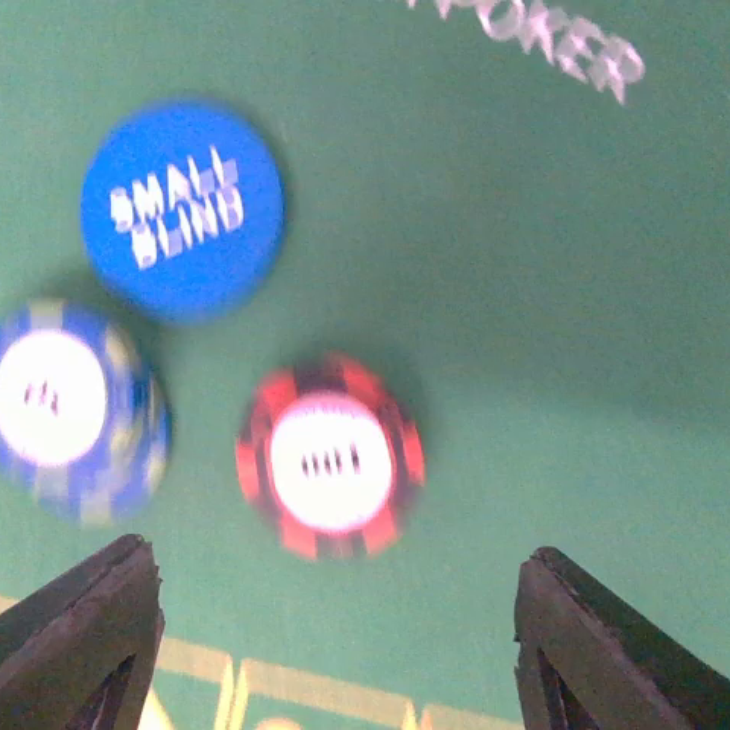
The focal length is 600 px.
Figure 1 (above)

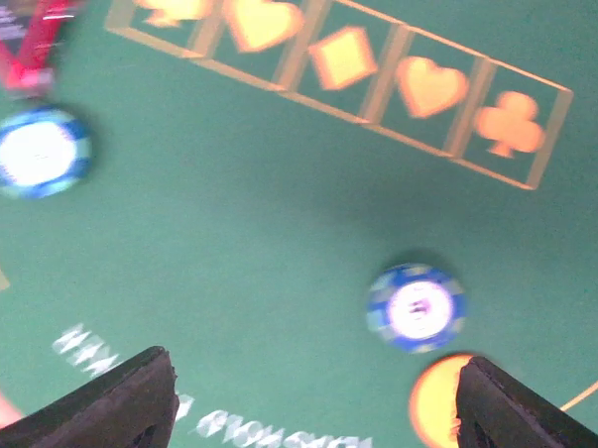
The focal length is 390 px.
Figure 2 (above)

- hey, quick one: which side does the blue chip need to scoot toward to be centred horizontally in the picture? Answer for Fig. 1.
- Right.
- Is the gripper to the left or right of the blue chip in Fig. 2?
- Left.
